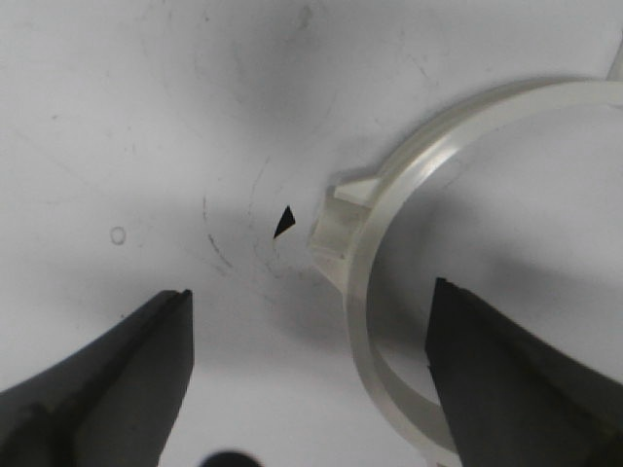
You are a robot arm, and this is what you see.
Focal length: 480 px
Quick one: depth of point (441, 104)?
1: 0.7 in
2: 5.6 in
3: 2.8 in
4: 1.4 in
2
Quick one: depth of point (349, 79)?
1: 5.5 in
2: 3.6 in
1
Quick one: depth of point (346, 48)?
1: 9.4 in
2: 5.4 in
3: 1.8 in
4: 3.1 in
2
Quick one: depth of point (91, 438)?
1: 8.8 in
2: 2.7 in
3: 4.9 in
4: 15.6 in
2
